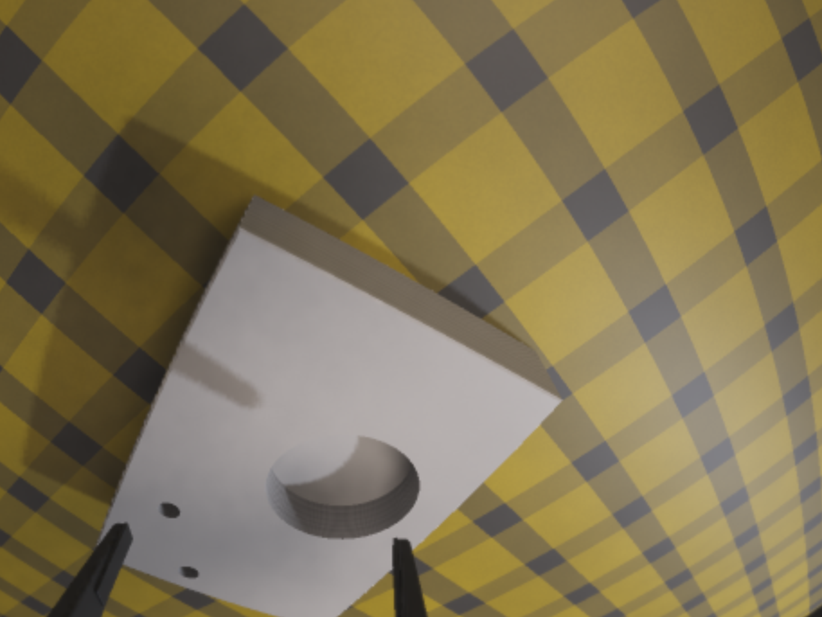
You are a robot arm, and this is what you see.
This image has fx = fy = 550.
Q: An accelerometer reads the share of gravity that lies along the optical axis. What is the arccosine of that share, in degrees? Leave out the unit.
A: 29
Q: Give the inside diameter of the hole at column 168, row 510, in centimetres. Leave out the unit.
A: 0.6
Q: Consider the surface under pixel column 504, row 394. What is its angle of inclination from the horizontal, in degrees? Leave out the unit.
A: 0
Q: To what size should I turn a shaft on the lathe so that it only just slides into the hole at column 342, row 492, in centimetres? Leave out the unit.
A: 3.5
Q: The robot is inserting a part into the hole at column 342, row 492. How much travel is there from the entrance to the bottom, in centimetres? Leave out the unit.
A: 1.1
